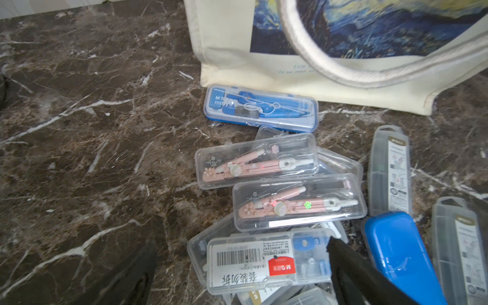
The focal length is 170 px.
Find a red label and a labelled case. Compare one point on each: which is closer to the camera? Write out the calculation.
Red label: at (282, 265), depth ~ 15.3 cm
Labelled case: at (229, 164), depth ~ 19.2 cm
Depths: 15.3 < 19.2
Answer: red label
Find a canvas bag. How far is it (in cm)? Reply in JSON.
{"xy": [375, 34], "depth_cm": 18.5}
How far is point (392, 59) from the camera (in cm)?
21.3
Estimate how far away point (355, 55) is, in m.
0.200
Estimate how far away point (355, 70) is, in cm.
11.7
